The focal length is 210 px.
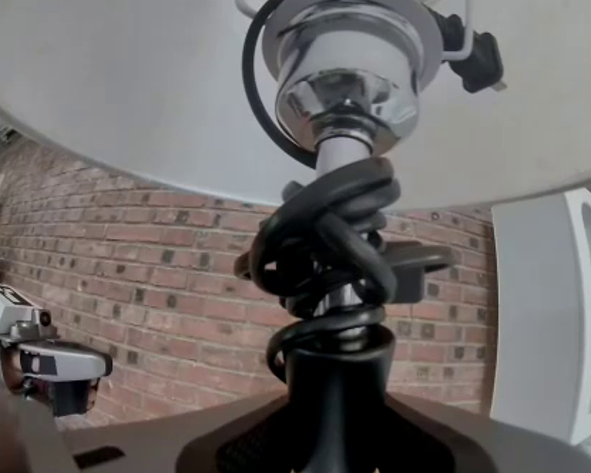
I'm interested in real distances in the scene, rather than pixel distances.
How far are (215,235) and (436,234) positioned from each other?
650mm

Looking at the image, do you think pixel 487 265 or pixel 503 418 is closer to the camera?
pixel 503 418

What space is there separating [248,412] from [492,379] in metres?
0.779

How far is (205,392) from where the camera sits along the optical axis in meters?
0.451

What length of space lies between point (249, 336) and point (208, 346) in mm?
114

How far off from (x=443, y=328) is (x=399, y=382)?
0.201 metres

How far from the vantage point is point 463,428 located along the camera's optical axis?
3.5 centimetres

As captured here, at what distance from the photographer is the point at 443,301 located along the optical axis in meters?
0.498

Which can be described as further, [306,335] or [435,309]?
[435,309]

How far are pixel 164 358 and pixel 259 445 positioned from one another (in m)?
0.605

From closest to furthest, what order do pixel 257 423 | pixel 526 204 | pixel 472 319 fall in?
pixel 257 423 < pixel 526 204 < pixel 472 319

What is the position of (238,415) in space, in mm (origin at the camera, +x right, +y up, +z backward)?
(-23, -60, -59)

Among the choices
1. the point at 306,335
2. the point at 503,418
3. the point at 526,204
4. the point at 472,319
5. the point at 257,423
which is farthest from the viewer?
the point at 472,319

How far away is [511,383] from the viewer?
0.277 metres

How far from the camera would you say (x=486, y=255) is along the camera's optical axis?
1.780ft

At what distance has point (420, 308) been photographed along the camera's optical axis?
1.628 ft

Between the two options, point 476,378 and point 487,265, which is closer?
point 476,378

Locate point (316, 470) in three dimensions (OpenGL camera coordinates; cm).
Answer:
(0.4, -9.3, -5.5)

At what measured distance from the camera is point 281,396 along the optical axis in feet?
0.263

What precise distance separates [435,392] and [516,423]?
236 mm

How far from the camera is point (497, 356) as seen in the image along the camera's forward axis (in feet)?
1.171

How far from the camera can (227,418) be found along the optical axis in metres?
0.055

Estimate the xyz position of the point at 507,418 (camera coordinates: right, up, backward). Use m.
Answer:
(0.511, -0.423, -0.240)
